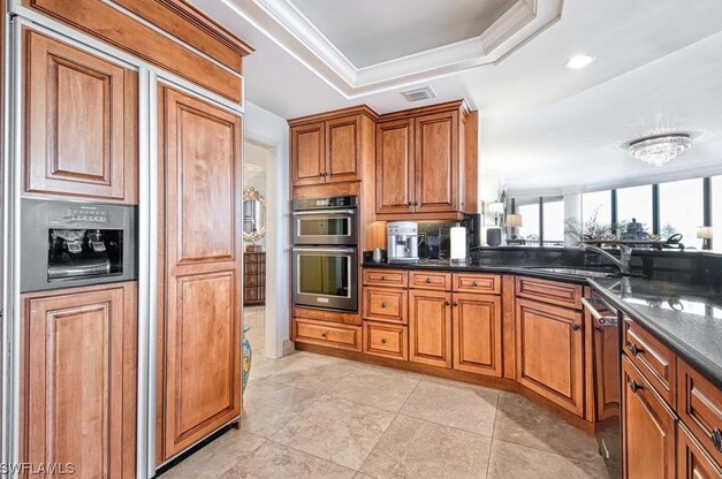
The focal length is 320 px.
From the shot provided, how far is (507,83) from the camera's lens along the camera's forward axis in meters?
2.53

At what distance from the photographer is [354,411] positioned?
2.20m

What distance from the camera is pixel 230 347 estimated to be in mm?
1936

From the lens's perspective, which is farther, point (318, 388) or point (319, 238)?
point (319, 238)

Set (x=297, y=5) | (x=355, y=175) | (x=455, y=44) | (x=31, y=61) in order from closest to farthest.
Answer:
(x=31, y=61), (x=297, y=5), (x=455, y=44), (x=355, y=175)

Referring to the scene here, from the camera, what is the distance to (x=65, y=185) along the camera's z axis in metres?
1.25

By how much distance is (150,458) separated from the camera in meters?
1.52

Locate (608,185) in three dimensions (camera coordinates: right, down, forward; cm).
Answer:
(672, -146, 867)

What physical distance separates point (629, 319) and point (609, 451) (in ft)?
2.38

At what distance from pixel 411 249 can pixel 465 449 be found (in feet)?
5.56

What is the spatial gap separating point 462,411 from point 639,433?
120 cm

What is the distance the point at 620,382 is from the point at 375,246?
2.24 meters

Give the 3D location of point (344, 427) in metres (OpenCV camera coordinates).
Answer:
(-0.10, 1.17, 2.01)

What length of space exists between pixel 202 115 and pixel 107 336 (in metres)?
1.17

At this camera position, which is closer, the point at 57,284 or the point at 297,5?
the point at 57,284

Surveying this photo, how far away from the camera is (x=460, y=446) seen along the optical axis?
1.83 m

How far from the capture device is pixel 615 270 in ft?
7.49

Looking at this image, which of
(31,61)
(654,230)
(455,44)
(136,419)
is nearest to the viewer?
(31,61)

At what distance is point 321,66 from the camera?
2.37 metres

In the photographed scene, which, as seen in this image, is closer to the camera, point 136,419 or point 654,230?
point 136,419

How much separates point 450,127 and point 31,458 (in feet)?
10.6

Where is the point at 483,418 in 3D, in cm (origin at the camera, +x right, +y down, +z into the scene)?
(80, 117, 211)

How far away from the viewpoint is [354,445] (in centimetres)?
184
